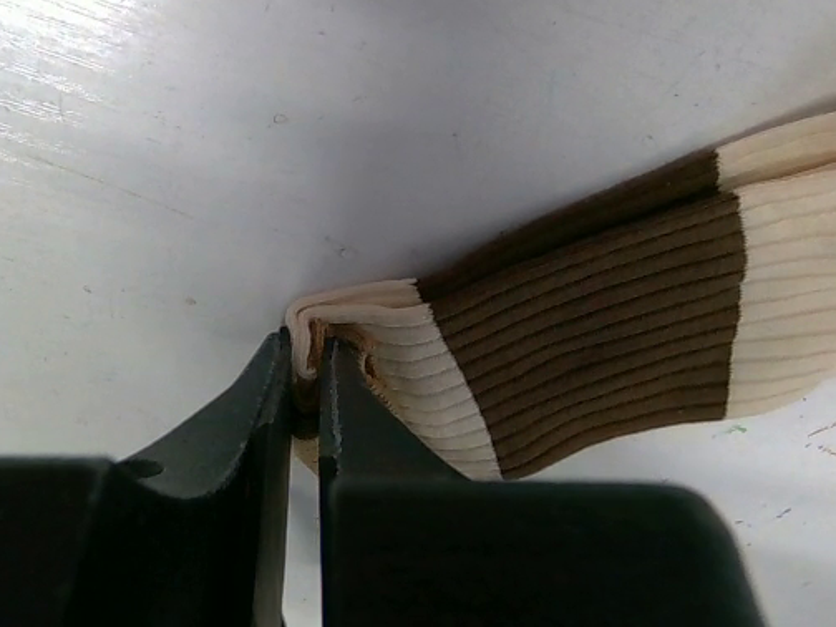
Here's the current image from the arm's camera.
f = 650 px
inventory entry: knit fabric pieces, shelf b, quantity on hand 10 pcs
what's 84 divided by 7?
it's 12

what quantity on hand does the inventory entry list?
10 pcs

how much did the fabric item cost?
there's no way to tell its price from the photo.

What side-to-side motion aligns the claw with the point at (589, 319)? Reply in plain English.
The arm's lateral step to align the jaws with the point at (589, 319) is 0.065 metres right.

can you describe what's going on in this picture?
a dark two-fingered gripper is pinching the end of a piece of ribbed fabric in brown and cream. the fabric lies on a pale, scuffed surface and runs off the right side of the view.

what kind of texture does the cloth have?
it's ribbed, with thin raised lines running along its length.

